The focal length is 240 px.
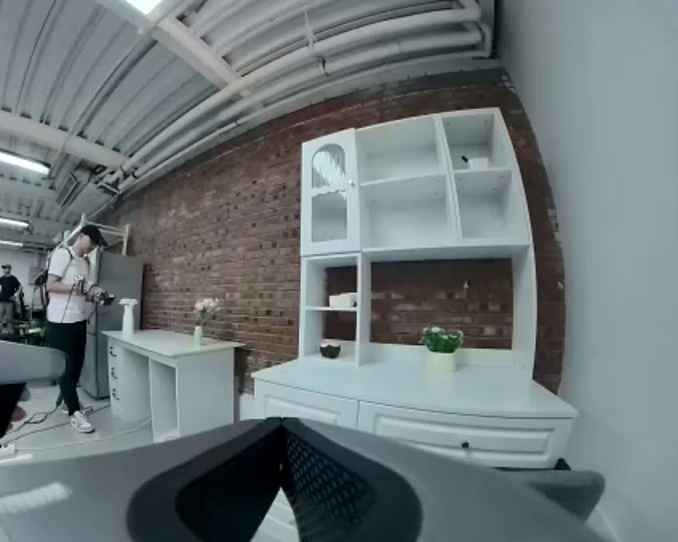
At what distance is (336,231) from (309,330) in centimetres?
49.6

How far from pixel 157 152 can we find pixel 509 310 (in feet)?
10.31

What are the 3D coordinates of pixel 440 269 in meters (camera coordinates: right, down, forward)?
(0.529, -0.014, 1.265)

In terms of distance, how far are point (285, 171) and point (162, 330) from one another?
1.84 metres

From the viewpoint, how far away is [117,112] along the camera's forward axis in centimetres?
158.9

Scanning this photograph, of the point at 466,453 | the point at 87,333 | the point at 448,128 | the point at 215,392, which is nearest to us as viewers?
the point at 466,453

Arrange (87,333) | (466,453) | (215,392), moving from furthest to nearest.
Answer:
(87,333) → (215,392) → (466,453)

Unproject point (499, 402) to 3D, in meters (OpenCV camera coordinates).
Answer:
(0.471, 0.348, 0.590)

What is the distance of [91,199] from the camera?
7.986ft

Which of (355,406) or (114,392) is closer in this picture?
(355,406)

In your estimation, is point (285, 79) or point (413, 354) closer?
point (413, 354)

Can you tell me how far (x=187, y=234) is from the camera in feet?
6.36

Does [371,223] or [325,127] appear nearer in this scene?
[371,223]

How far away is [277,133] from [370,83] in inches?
30.58

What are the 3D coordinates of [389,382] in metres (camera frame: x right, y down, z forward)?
(0.182, 0.374, 0.780)

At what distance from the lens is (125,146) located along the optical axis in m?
2.06

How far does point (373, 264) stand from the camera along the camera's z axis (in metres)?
1.38

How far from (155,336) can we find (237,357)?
2.298ft

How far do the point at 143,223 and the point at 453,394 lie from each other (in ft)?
10.64

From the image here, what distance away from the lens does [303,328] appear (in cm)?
111.1

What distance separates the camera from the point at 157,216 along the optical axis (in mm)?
2176

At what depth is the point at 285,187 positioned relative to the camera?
165.3cm

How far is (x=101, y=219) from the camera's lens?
2878mm
